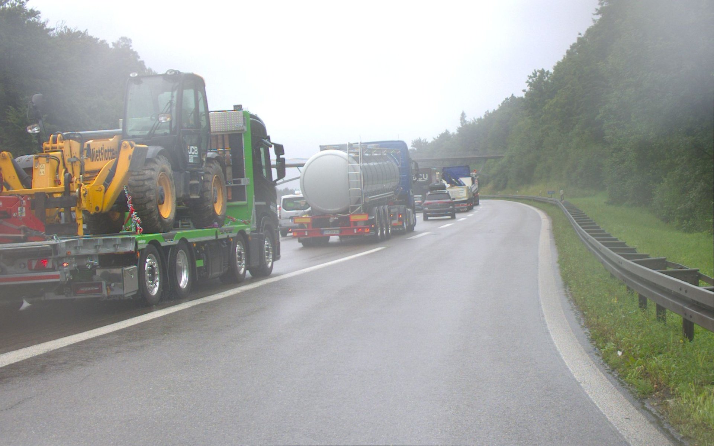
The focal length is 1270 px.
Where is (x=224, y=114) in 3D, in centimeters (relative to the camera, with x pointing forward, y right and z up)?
(2344, -241, 190)

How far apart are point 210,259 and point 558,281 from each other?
601 centimetres

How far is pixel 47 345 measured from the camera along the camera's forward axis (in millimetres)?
13233

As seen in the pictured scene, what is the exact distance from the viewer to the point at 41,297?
16.5 meters

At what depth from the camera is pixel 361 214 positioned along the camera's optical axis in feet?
128

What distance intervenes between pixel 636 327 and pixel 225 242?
1014cm

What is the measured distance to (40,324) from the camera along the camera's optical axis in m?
14.9

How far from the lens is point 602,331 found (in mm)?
13630

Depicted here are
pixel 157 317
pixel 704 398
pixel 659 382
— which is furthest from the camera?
pixel 157 317

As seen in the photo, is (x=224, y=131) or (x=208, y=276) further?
(x=224, y=131)

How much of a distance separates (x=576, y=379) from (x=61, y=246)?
6.82 meters

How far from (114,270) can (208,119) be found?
14.7 feet

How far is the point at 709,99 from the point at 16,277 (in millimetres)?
32838

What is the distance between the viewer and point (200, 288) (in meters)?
20.4

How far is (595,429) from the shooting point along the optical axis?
27.4 ft

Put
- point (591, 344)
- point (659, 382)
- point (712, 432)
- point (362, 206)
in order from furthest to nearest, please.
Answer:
point (362, 206), point (591, 344), point (659, 382), point (712, 432)

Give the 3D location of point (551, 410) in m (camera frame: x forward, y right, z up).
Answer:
(9.08, 1.40, -1.36)

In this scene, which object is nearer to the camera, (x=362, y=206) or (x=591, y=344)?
(x=591, y=344)

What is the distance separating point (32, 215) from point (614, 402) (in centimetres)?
969

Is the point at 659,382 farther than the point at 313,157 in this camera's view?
No

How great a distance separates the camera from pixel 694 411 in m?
8.54

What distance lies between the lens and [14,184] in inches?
728

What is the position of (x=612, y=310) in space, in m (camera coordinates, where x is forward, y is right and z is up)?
(14.59, 2.95, -1.04)
